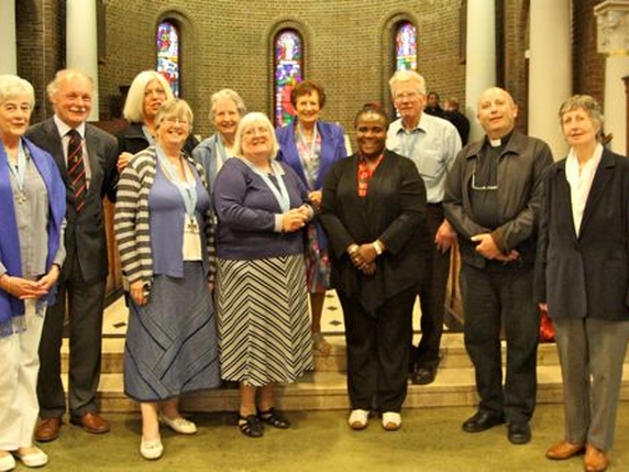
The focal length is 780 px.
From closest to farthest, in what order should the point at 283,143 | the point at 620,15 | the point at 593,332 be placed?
the point at 593,332, the point at 283,143, the point at 620,15

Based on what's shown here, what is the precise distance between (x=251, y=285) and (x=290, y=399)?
2.99ft

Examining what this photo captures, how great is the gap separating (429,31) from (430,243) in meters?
11.6

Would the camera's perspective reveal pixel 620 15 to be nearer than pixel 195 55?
Yes

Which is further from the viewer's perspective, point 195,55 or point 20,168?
point 195,55

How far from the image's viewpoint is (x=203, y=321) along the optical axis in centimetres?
379

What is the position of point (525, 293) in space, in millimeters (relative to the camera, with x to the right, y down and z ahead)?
(1007, 273, 3752)

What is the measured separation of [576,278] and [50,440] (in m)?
2.61

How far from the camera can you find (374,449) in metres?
3.78

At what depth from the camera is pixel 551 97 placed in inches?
341

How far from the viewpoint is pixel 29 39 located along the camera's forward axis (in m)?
10.8

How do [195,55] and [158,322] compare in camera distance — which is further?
[195,55]

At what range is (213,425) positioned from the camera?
4148 millimetres

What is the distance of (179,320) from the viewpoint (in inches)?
146

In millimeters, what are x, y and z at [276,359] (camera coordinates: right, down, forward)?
(-188, 610, 3871)

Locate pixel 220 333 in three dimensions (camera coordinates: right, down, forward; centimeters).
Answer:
(-47, 49, 387)

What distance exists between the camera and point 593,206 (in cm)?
333

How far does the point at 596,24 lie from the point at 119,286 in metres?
6.34

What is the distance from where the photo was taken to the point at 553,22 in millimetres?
8683

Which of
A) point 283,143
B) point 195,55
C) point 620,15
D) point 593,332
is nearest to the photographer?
point 593,332

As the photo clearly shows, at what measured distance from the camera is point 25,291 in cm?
332

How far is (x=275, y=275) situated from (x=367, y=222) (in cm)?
52

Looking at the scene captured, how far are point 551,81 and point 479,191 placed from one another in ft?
17.7
